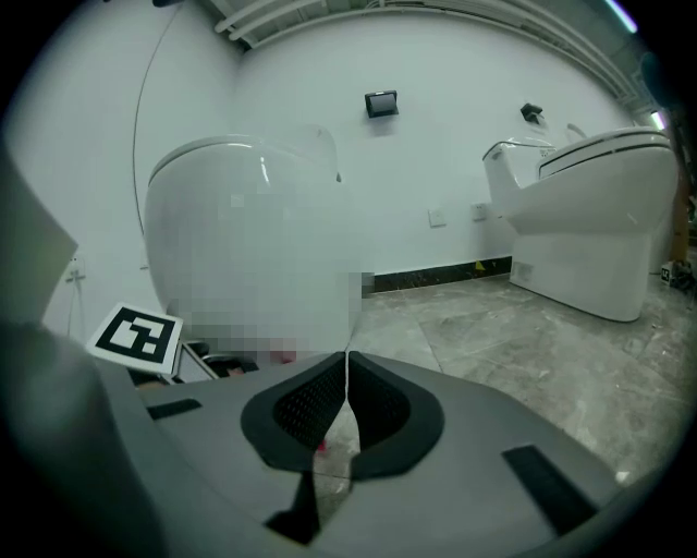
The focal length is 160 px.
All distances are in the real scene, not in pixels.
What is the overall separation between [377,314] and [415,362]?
0.303 metres

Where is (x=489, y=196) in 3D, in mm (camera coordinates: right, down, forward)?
(765, -437, 682)

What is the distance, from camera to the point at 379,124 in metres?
0.721

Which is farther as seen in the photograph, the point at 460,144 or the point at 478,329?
the point at 460,144

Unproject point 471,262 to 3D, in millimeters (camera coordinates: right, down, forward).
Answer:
(654, -80, 764)

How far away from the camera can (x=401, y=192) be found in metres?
0.777

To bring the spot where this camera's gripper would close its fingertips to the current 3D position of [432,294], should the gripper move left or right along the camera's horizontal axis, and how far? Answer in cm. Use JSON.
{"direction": "right", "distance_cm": 38.1}

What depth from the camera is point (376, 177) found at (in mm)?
785

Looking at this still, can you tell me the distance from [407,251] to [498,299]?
471mm

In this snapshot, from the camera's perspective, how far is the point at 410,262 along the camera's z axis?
0.829 metres

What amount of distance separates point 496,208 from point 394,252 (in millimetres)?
525

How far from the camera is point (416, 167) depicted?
736mm

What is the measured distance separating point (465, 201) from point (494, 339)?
0.743 m

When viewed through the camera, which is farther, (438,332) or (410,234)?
(410,234)

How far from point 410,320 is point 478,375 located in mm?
283

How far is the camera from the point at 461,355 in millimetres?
286

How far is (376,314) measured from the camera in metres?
0.608

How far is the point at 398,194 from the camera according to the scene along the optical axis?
0.782 meters

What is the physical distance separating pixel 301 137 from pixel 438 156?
27.41 inches

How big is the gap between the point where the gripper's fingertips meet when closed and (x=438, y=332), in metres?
0.391

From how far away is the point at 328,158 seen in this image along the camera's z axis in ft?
1.625

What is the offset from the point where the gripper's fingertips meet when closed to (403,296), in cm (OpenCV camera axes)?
(26.0, 4.0, 63.4)

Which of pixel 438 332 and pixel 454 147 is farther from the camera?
pixel 454 147

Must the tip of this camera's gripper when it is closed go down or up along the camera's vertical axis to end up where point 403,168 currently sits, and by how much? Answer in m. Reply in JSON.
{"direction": "up", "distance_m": 0.624}

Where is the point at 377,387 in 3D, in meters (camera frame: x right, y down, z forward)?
(0.015, 0.058, 0.076)
